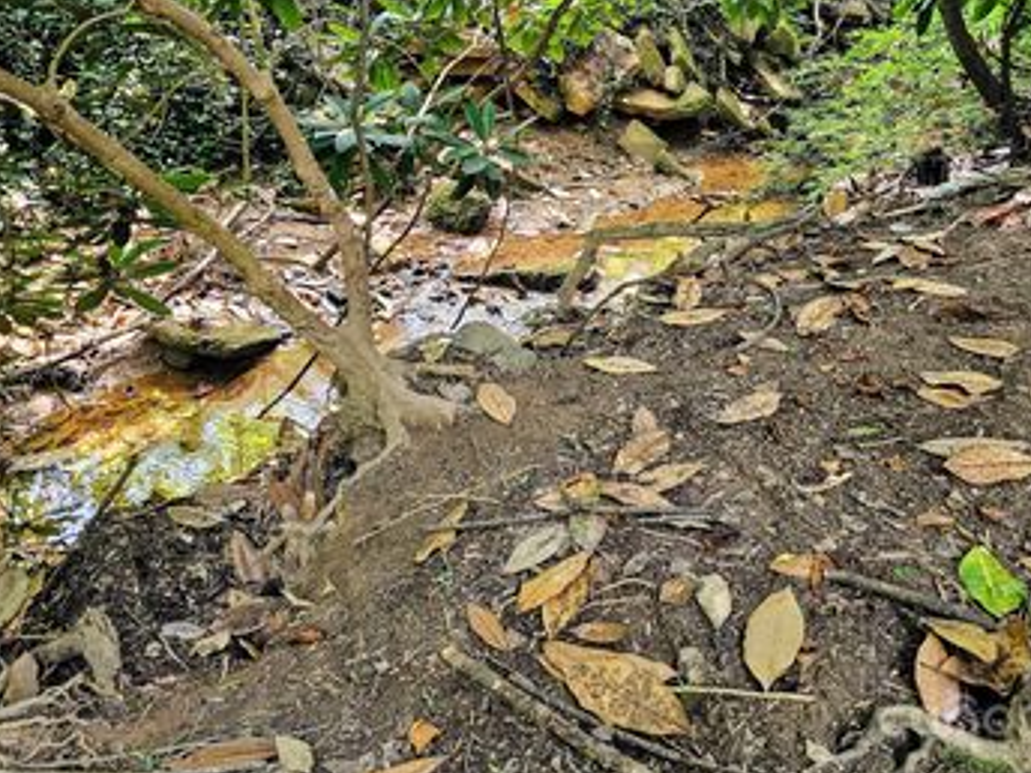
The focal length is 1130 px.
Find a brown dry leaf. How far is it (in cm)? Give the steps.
Location: (621, 687)
Opposite edges: (543, 648), (690, 726)
Apparent size = sqrt((690 - 543)**2 + (726 - 648)**2) = 166 px
Real size ~ 17.8 cm
Distance from the camera = focal length * real size / apparent size = 1130 * 17.8 / 166 = 121.2 cm
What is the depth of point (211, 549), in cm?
160.9
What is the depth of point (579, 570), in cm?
134.2
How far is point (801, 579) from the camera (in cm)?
128.1
